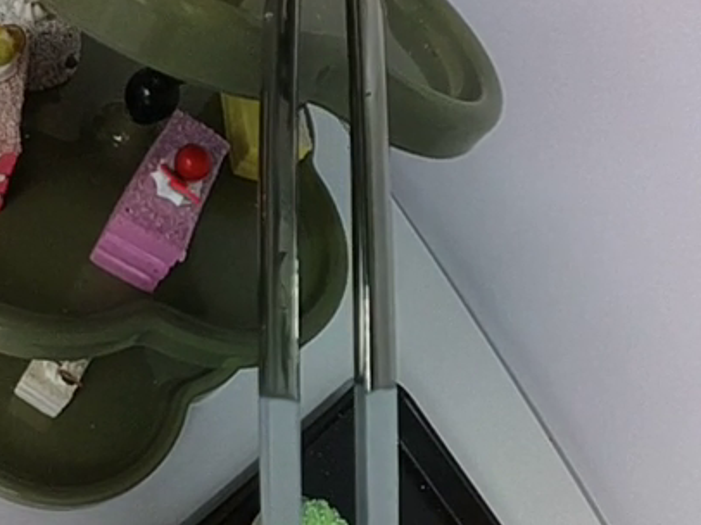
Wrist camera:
Query: Report the vector from the camera to the pink swirl cake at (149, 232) as three numbers in cm, with axes x right, y up, z backward.
Result: (-6.4, 1.5, -19.5)
